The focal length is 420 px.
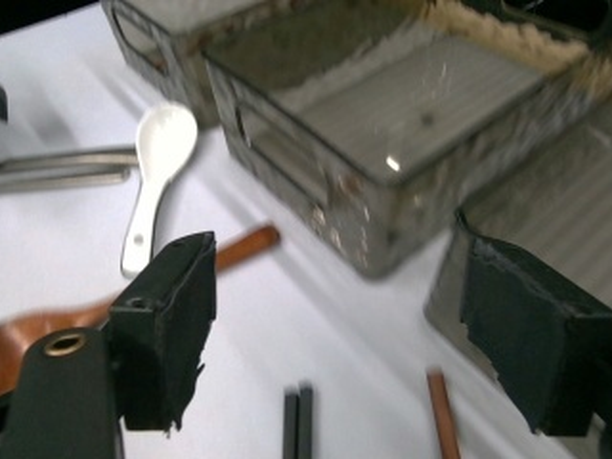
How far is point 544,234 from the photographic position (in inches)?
9.25

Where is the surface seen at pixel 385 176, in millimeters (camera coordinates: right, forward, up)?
(52, 274, 34)

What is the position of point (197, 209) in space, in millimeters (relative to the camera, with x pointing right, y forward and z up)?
(-69, 265, 13)

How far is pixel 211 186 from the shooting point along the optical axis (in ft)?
0.91

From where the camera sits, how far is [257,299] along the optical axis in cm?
22.3

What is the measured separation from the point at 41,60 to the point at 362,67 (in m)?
0.32

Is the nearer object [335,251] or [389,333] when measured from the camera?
[389,333]

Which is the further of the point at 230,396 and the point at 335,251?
the point at 335,251

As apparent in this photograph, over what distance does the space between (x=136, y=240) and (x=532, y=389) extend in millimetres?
216

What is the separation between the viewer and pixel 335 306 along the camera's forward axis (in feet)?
0.71

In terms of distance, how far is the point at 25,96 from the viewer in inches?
14.40

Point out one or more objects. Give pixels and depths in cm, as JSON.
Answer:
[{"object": "brown stick", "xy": [442, 410], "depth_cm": 18.0}]

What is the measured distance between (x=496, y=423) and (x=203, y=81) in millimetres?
263

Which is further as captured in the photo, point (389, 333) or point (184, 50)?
point (184, 50)

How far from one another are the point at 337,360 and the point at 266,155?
0.12 meters

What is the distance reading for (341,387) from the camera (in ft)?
0.63

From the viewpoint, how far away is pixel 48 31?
0.44 m

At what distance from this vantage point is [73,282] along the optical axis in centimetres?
23.7
